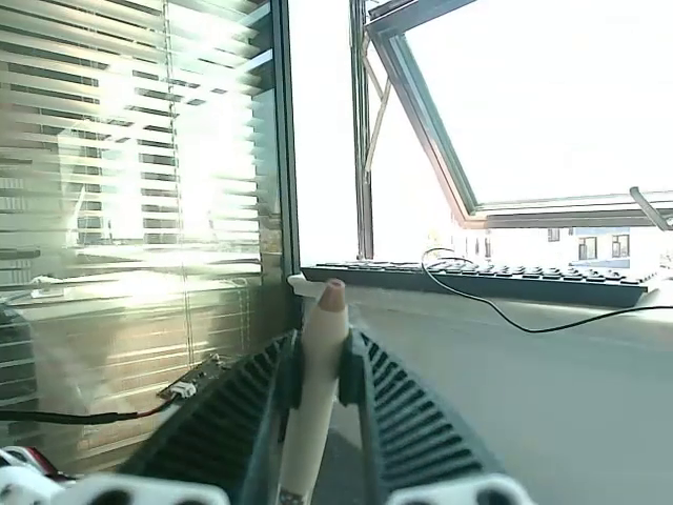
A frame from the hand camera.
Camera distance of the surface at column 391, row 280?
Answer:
It's 59.5 centimetres away.
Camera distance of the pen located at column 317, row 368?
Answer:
It's 12.0 centimetres away.
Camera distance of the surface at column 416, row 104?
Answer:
It's 97.2 centimetres away.
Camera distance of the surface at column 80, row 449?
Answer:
It's 65.0 centimetres away.
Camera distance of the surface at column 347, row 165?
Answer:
It's 90.6 centimetres away.
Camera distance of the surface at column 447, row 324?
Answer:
It's 58.3 centimetres away.
